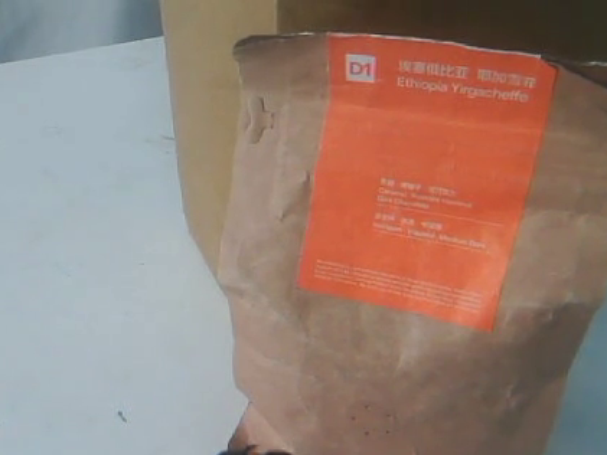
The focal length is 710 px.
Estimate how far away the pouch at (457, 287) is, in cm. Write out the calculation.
Physical span ≈ 13.5 cm
Endpoints: (219, 255), (597, 306)
Span in pixels = √((597 − 219)² + (306 − 255)²) = 381 px
Depth = focal length × physical span / span in pixels = 710 × 13.5 / 381 = 25.2 cm
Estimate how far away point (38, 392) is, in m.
0.36
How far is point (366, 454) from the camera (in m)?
0.28
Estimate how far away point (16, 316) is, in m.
0.41
